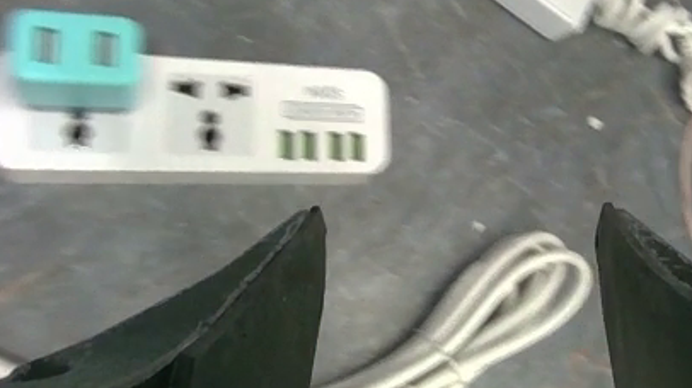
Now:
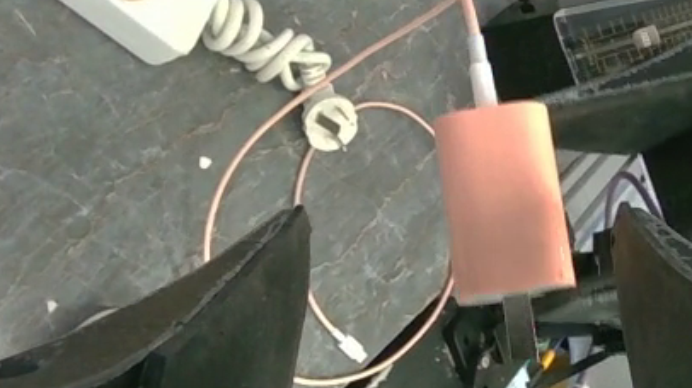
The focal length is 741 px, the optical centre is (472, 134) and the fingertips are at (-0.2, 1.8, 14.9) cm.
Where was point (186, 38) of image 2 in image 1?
[577, 11]
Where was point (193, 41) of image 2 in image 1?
[583, 15]
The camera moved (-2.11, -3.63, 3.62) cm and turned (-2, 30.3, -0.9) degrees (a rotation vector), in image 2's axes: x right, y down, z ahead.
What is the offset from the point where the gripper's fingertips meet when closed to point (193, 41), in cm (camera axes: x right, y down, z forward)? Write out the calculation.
Match in image 1: (583, 15)
Lens distortion: small
With the camera's turn undone = (583, 15) rotated by (2, -30.3, 0.9) degrees = (178, -22)
Disparity in y = -22 - 41 = -63 px
Pixels from centre = -22 - 134 = -156 px
Depth = (focal length * move down - pixels from centre * move ahead) / disparity = (741 * (-3.63) - (-156) * 3.62) / (-63) = (-2689.83 - (-564.72)) / (-63) = -2125.11 / (-63) = 33.7 cm
Right of the camera = (x - centre x) * depth / focal length = (193 - 472) * 33.7 / 741 = -12.7 cm
Down from the camera = (y - centre y) * depth / focal length = (41 - 134) * 33.7 / 741 = -4.2 cm
Offset = (right, down, depth) - fingertips = (-12.7, -4.2, 33.7) - (-0.2, 1.8, 14.9) = (-12.5, -6.0, 18.8) cm
Would the fingertips close on that exact spot? no
